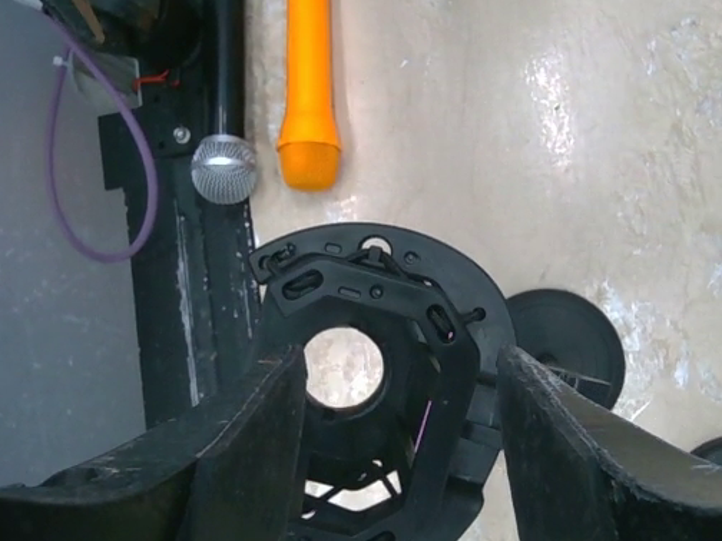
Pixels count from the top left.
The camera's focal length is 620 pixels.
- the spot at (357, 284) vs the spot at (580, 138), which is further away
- The spot at (580, 138)
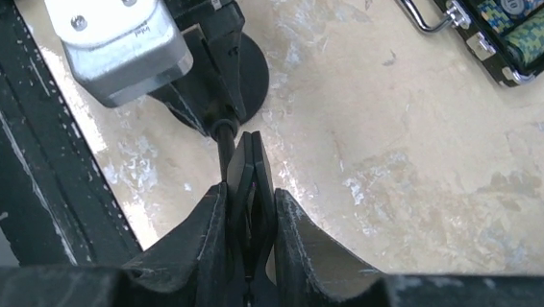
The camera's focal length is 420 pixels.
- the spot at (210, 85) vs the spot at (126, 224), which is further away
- The spot at (126, 224)
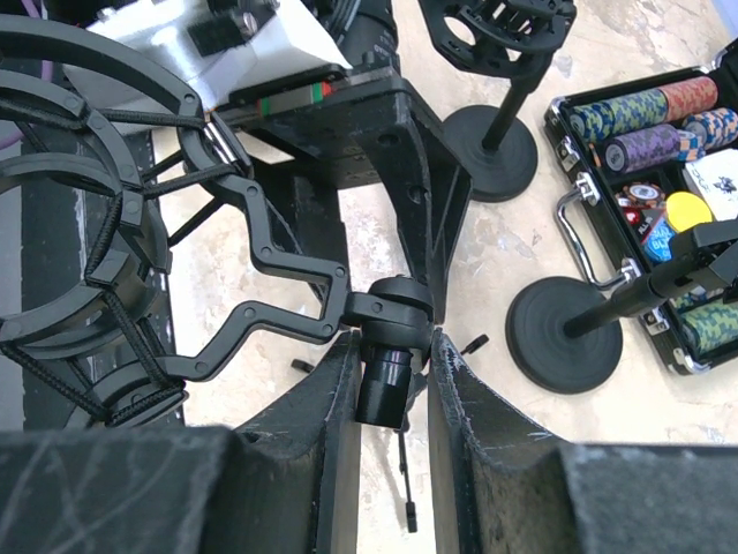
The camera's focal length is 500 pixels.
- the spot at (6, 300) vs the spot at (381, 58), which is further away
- The spot at (6, 300)
